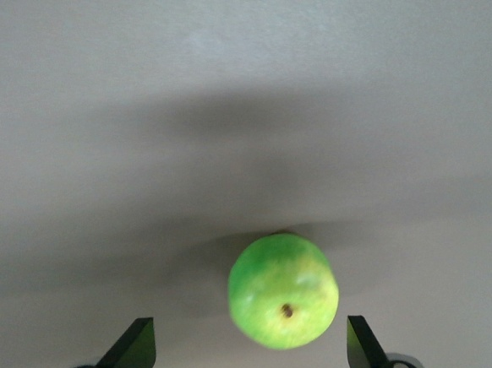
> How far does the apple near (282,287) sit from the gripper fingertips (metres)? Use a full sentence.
The apple near (282,287) lies roughly 0.061 metres from the fingertips.
